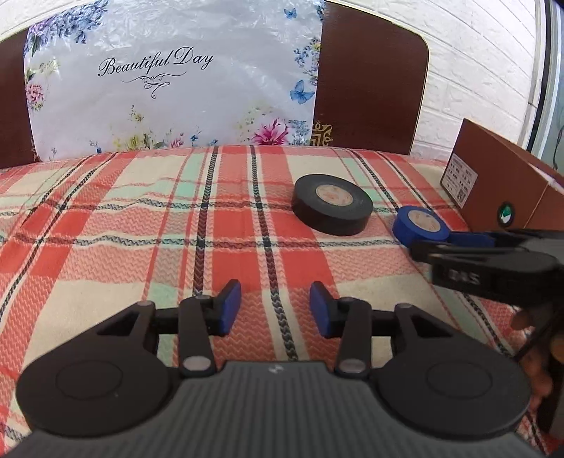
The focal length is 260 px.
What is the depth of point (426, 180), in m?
0.33
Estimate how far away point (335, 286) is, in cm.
16.9
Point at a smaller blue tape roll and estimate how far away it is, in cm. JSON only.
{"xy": [406, 231], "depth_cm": 21.2}
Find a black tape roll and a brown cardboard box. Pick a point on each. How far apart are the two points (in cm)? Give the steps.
Black tape roll: at (330, 204), depth ≈ 22.4 cm
Brown cardboard box: at (490, 175), depth ≈ 21.4 cm
Gap in the image plane ≈ 19.5 cm
Depth gap = 22.4 - 21.4 = 1.0 cm
Straight-line distance = √(gap in the image plane² + depth gap²) = √(19.5² + 1.0²) = 19.5 cm
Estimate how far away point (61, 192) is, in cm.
21.5
